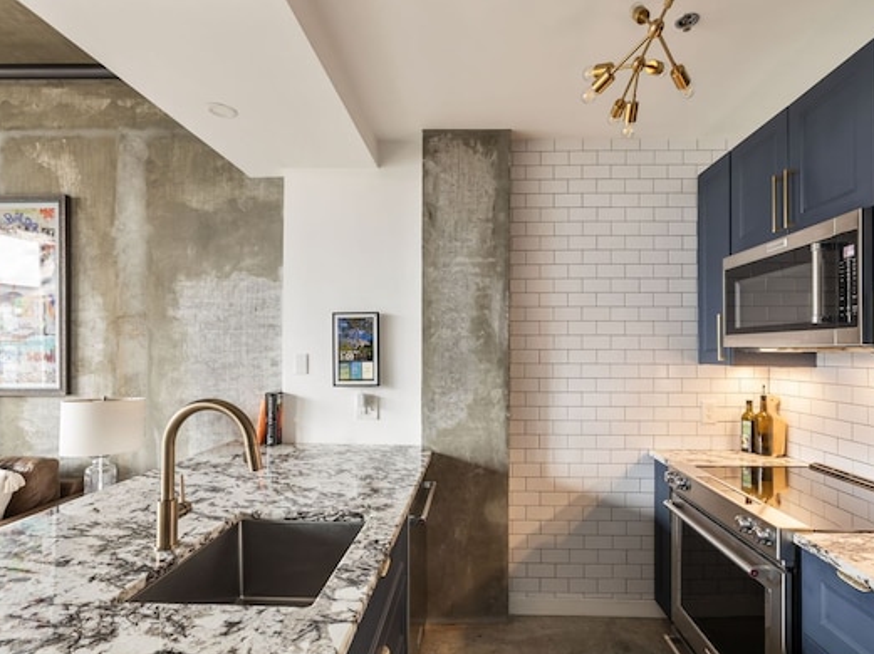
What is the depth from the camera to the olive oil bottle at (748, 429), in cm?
256.1
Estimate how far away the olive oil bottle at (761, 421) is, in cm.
251.4
